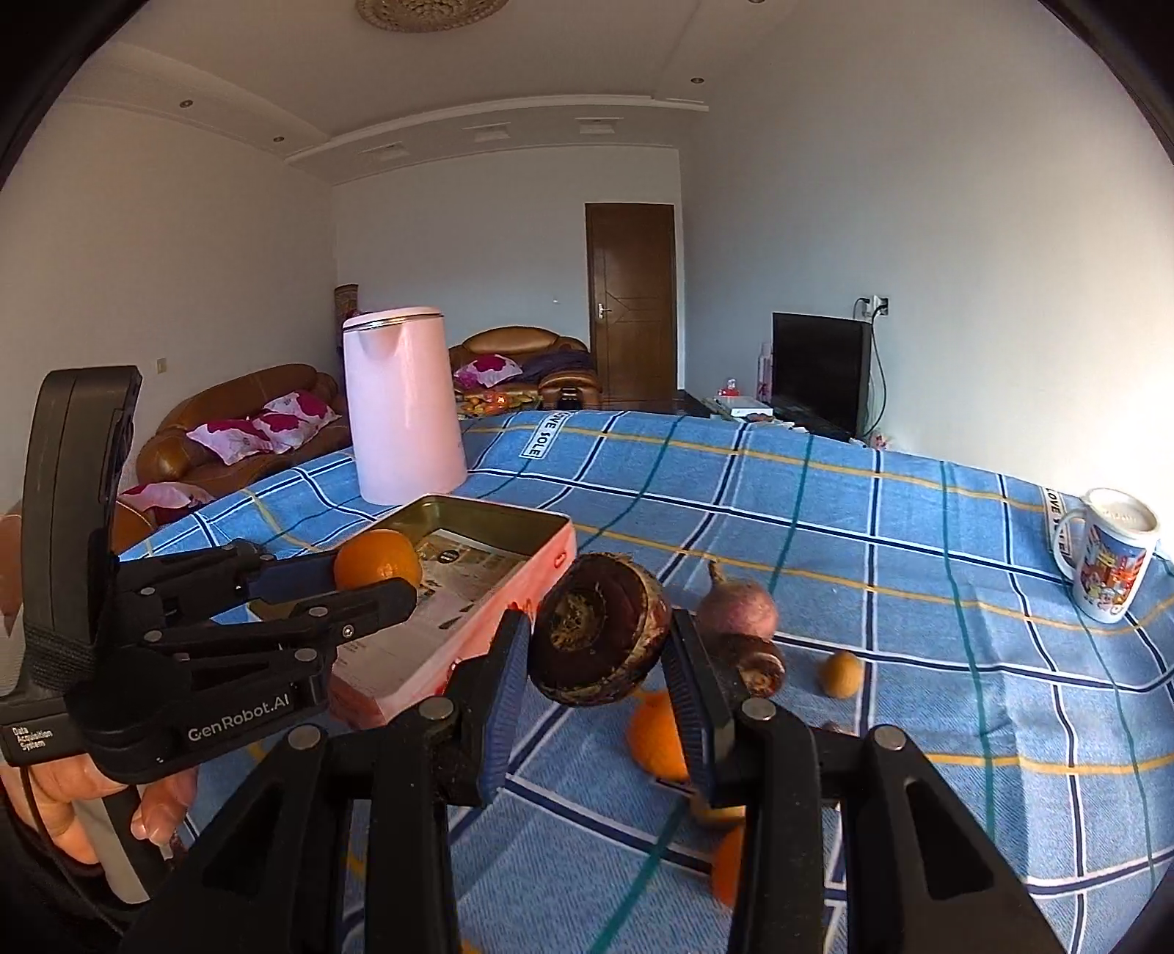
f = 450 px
Q: In terms of the image's left and right, which way does the small round fruit at (842, 674) go to reach the dark brown round fruit at (599, 630)?
A: left
Q: The orange at (378, 558) is where the dark brown round fruit at (599, 630) has to end up. Which way does it move, left or right?
A: left
Q: If the gripper fingers can only open to 70 mm, is the dark brown round fruit at (599, 630) narrow enough to fit between them? Answer yes or no.
A: yes
Q: With the small round fruit at (842, 674) as the goal, is the required motion of the tin box at (500, 518) to the left or to the right in the image?
A: right
Q: Vertically in the image, from the small round fruit at (842, 674) to the tin box at (500, 518): up or down?
A: up
Q: to bring the orange at (378, 558) to the dark brown round fruit at (599, 630), closer to camera or farther from camera?
A: closer
